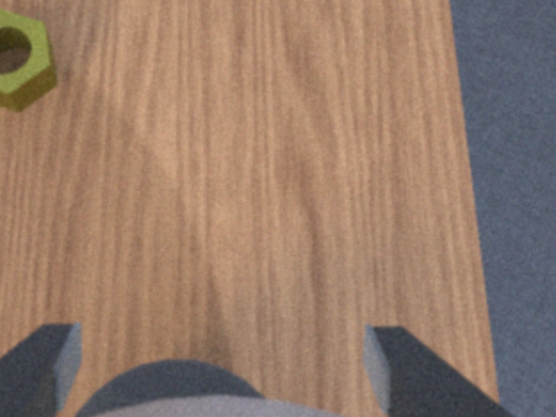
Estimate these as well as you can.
Depth of the nut at pixel 4,40 from the viewer, in millimeters? Digits only.
Answer:
286
Straight-line distance, the nut at pixel 4,40 to point 29,65, in millimeters? Digits only.
Answer:
23
Distance of point 148,243 from the lens, in millimeters? Digits only.
Answer:
275
